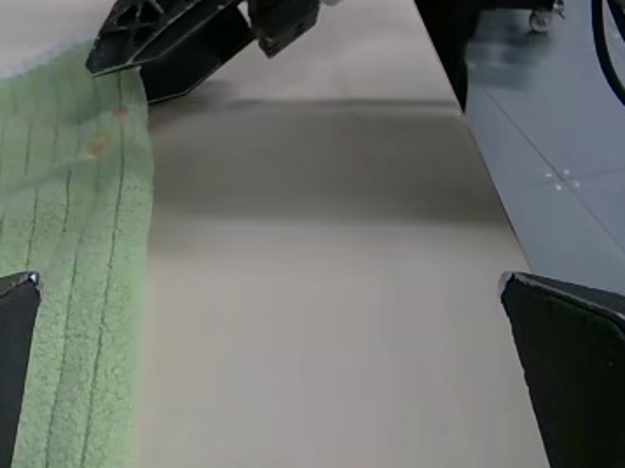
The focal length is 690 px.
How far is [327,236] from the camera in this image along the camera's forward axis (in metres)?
0.285

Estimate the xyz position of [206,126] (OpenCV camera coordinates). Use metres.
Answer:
(-0.051, -0.051, 0.328)

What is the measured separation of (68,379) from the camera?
0.223 metres

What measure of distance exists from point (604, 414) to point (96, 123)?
0.285 metres

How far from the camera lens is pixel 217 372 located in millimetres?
235

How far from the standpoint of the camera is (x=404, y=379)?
0.242 m

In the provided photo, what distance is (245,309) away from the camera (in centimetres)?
25.5

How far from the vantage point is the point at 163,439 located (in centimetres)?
21.5

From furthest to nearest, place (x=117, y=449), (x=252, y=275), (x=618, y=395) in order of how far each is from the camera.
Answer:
(x=252, y=275) > (x=117, y=449) > (x=618, y=395)

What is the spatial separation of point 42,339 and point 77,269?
0.035 m

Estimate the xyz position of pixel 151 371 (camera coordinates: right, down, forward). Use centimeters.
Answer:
(-5.6, 4.8, 23.2)

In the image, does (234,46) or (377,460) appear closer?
(377,460)

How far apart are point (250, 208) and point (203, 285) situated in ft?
0.151

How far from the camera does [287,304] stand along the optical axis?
0.849 feet

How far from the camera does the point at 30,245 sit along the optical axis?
0.265m

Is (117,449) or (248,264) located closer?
(117,449)

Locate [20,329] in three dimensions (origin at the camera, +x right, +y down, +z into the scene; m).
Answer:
(-0.040, 0.013, 0.089)

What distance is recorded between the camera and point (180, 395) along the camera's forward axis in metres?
0.227

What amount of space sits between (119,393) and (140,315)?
0.034 metres

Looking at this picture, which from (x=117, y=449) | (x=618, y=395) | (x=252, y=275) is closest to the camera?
(x=618, y=395)

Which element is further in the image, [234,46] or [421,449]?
[234,46]

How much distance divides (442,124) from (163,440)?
0.680 ft

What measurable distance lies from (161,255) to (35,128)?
0.356 feet
